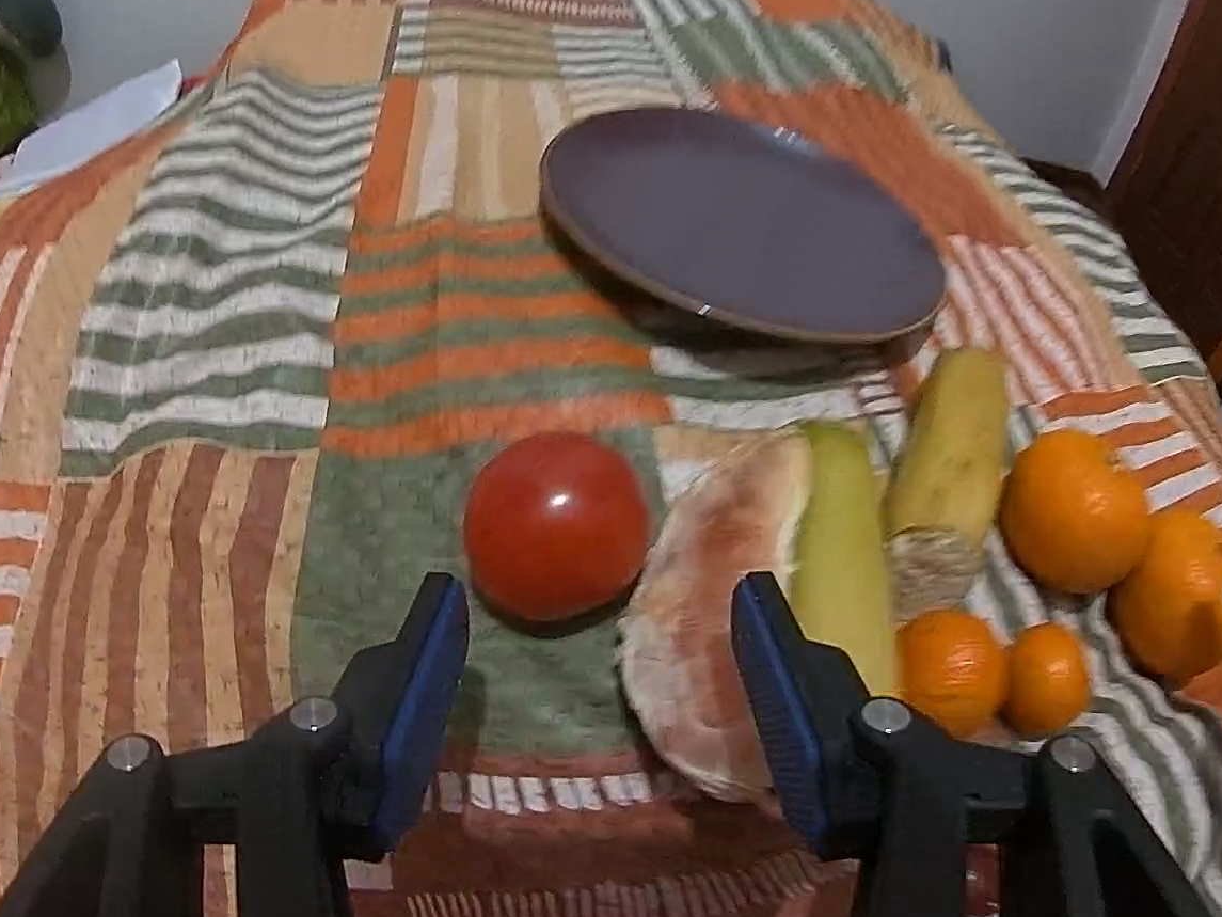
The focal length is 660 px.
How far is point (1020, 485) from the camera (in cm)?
19.7
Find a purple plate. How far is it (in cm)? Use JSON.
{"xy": [739, 230], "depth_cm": 29.4}
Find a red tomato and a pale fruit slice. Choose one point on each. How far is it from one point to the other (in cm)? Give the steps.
Red tomato: at (554, 523), depth ≈ 15.6 cm
Pale fruit slice: at (708, 598), depth ≈ 15.2 cm
Offset in the image plane ≈ 4.1 cm
Depth offset = 15.6 - 15.2 = 0.4 cm
Distance = √(offset in the image plane² + depth offset²) = √(4.1² + 0.4²) = 4.1 cm
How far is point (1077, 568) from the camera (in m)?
0.18
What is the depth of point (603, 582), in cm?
16.1
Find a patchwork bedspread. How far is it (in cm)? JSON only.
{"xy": [227, 333], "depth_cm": 22.0}
